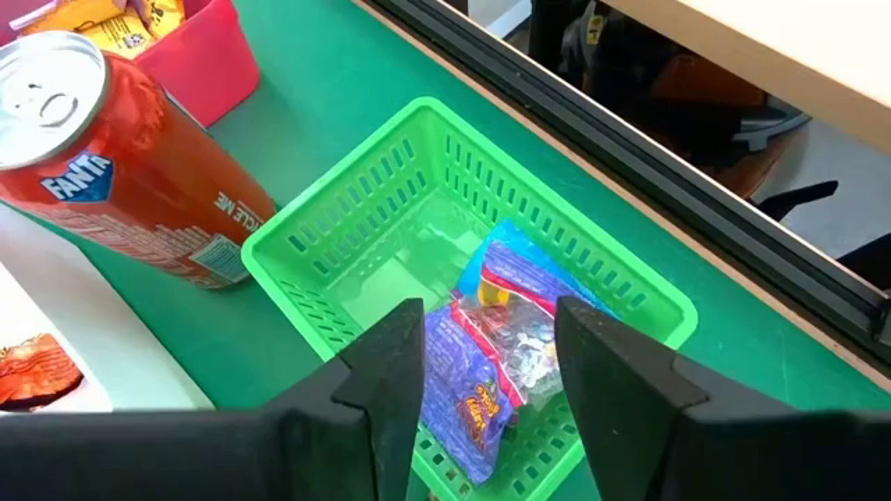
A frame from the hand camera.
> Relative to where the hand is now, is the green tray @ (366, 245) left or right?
left
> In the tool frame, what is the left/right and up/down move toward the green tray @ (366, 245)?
5.1 cm left, then 2.6 cm down
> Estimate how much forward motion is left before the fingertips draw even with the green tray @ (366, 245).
12.9 cm
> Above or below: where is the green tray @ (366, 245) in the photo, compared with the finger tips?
above
